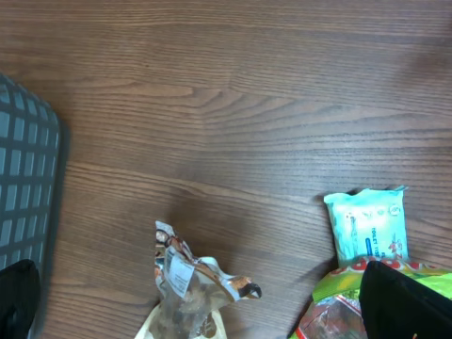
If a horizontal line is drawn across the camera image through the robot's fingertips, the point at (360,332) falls below it.
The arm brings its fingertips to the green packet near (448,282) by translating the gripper 0.22 metres right, 0.13 metres down and 0.13 metres forward.
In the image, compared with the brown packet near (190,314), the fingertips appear higher.
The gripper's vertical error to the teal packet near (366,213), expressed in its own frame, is 0.11 metres down.
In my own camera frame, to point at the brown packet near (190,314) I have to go down.
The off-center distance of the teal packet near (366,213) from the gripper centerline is 0.18 metres right.
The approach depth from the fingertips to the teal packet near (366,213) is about 0.20 metres.
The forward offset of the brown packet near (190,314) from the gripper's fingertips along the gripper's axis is 0.14 metres.
